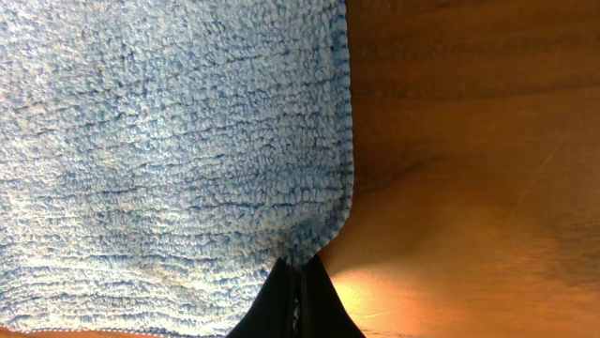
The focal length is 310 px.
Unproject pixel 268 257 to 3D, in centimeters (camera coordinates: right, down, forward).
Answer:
(-0.9, 2.7, 9.1)

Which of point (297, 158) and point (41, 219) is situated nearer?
point (297, 158)

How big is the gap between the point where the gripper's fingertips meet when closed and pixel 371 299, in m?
0.025

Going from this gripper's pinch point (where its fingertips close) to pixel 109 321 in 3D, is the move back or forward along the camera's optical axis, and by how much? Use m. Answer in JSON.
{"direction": "forward", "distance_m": 0.020}

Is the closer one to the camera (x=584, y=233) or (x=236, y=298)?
(x=584, y=233)

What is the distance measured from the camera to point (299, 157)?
3.16 inches

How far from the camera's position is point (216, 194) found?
8.7 centimetres

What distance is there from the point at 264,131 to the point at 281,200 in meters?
0.019

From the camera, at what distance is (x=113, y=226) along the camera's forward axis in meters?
0.097

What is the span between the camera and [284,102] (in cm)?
7.6

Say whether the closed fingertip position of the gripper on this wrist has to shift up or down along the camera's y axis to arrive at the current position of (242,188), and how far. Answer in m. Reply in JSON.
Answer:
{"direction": "up", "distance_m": 0.029}

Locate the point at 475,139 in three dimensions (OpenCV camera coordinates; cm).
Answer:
(4.3, -0.7, 7.3)

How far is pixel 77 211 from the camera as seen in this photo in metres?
0.097

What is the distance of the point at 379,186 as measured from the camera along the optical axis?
82 millimetres

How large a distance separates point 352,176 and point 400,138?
0.015 metres

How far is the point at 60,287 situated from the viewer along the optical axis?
11.3 cm

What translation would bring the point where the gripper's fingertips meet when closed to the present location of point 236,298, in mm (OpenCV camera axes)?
(-19, 7, 3)

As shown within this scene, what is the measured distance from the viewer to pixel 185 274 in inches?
3.89

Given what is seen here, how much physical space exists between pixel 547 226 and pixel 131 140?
11.4cm

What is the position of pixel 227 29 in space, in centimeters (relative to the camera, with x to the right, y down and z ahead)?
(-1.7, -3.3, 7.2)

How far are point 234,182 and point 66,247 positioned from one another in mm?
70

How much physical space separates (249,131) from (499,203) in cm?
6.7

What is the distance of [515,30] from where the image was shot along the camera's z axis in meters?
0.064

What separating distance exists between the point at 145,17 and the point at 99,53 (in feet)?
0.054
